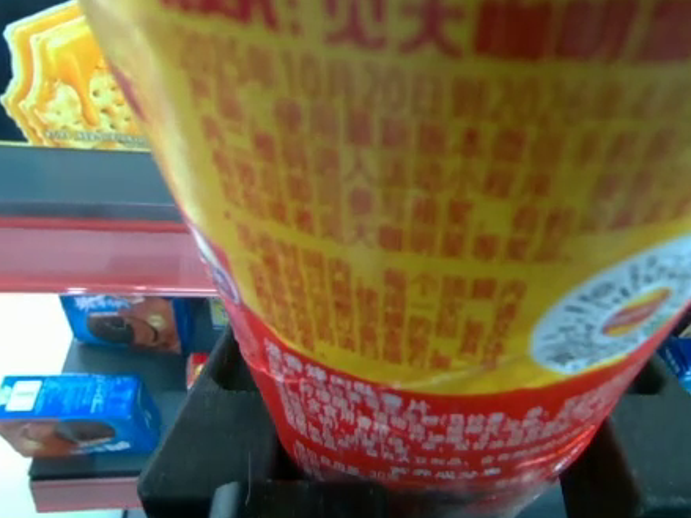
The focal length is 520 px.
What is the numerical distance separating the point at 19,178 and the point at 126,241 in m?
0.060

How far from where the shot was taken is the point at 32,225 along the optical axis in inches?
9.52

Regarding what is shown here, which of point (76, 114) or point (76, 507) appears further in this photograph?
point (76, 507)

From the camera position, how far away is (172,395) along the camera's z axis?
0.599 m

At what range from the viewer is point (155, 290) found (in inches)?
10.01

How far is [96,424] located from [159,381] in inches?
4.41

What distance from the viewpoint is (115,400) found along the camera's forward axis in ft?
1.644

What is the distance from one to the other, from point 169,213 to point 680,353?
1.781 ft

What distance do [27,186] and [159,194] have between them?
0.060 meters

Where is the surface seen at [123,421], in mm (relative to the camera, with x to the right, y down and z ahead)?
(-211, 154, 500)

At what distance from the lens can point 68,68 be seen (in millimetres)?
234

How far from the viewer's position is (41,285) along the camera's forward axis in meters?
0.251

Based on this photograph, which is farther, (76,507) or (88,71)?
(76,507)

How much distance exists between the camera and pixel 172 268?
251 millimetres

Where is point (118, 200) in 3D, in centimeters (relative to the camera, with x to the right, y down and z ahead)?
(-10.6, -2.7, 24.7)

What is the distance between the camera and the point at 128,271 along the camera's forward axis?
251 mm

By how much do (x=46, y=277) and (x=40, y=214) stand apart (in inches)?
1.17

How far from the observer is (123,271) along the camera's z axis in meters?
0.251

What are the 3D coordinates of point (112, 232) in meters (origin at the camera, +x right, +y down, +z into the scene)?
(-0.108, -0.012, 0.245)
